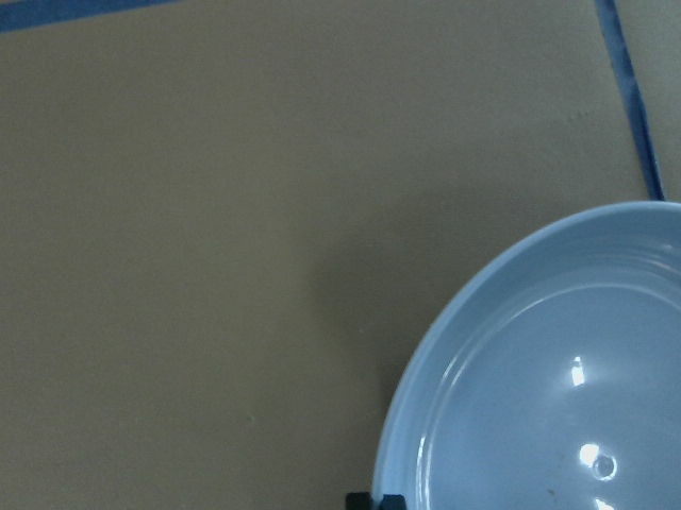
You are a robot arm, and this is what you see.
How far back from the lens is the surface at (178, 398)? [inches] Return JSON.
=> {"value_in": 7.0}
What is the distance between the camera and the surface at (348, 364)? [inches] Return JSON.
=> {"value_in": 7.4}
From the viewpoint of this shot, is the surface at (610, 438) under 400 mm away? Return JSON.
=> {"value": true}
